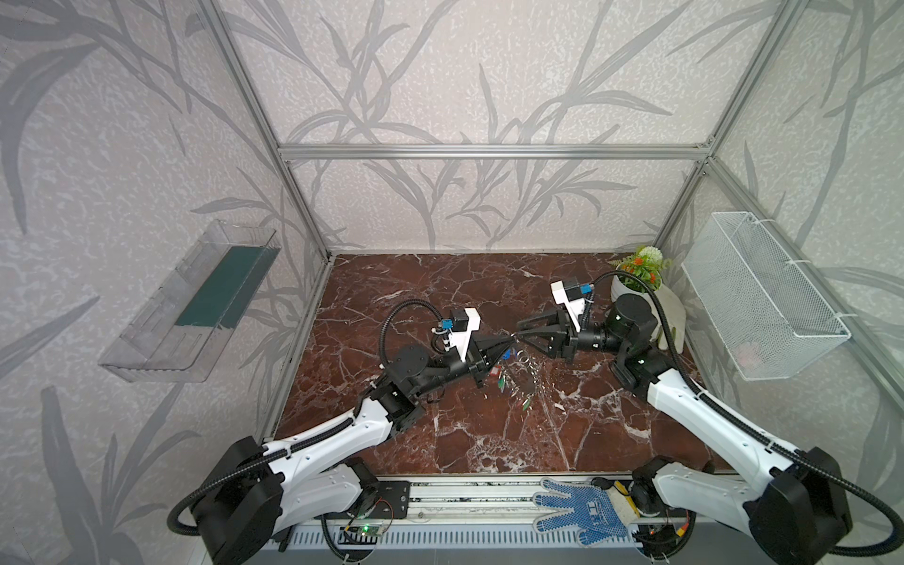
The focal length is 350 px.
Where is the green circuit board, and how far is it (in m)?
(368, 529), 0.717 m
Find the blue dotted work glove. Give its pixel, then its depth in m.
(595, 515), 0.726 m
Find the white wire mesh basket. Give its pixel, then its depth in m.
(766, 328), 0.788 m
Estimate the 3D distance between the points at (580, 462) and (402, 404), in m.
0.47
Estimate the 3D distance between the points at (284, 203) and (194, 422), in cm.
62.1
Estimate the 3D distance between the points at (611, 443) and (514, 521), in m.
0.29
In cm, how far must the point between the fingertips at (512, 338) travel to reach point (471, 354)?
9.5
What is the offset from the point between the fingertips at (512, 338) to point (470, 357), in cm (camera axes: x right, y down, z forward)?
-7.9, 2.5, -5.0
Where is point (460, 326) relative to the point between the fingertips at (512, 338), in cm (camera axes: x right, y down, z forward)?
-9.6, -3.2, -7.8
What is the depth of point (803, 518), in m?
0.39
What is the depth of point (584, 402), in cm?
89.6
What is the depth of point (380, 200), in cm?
111.9
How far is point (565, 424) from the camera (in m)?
0.86
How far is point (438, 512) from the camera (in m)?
0.74
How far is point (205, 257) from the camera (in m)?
0.74
